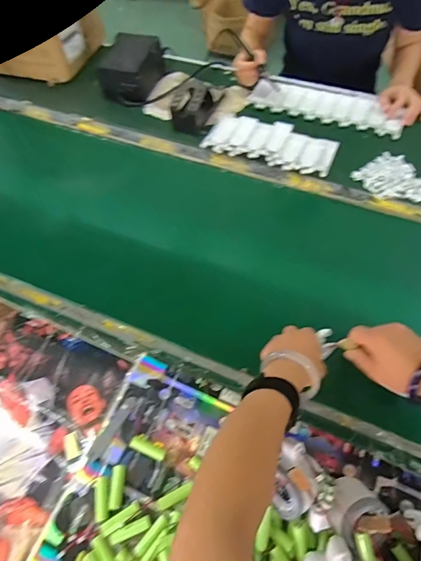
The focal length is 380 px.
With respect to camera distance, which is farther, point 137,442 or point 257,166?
point 257,166

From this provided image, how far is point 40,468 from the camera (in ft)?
1.686

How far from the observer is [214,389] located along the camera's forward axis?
21.73 inches

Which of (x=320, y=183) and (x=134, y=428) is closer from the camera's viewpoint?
(x=134, y=428)

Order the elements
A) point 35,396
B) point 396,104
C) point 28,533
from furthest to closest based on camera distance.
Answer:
point 396,104
point 35,396
point 28,533

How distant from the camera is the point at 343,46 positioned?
3.298ft

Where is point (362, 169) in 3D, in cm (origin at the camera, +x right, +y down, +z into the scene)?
(32.1, -23.4, 80.2)

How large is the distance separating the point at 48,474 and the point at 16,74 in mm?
992

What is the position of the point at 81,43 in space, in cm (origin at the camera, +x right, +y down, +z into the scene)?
(-34.4, -63.1, 101.2)

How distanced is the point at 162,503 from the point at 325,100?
90.1 centimetres

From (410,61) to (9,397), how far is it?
1.260 m

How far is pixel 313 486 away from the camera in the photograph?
427 millimetres

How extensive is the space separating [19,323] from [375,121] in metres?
0.865

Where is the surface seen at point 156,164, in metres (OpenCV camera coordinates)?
(-0.120, -0.260, 0.850)

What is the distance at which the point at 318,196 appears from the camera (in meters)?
0.775

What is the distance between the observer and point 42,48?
957 mm

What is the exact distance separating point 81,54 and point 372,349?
105.8cm

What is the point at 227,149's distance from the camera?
2.750 ft

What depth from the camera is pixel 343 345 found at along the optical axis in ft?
1.714

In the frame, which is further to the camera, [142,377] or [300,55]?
[300,55]

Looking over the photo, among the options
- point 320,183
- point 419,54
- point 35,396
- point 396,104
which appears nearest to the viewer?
point 35,396

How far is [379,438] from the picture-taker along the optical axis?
1.706 feet

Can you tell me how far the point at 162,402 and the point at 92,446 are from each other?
10.8 centimetres
